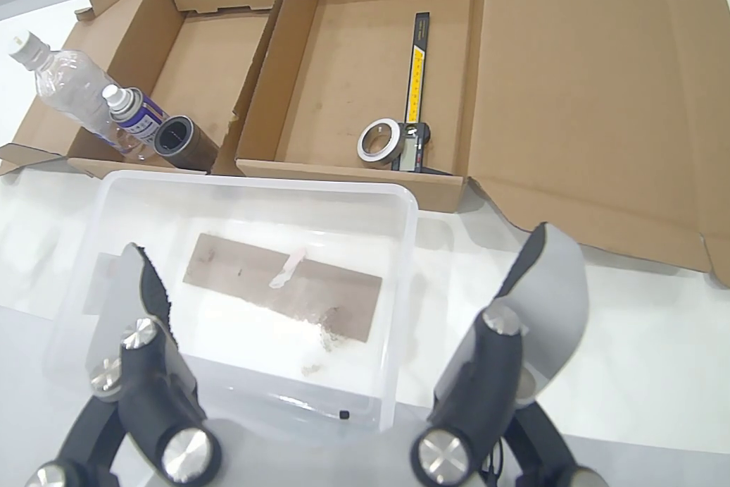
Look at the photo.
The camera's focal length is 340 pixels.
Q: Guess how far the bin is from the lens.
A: 11.3 inches
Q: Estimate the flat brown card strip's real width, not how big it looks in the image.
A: 2.3 inches
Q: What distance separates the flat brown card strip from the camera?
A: 13.4 inches
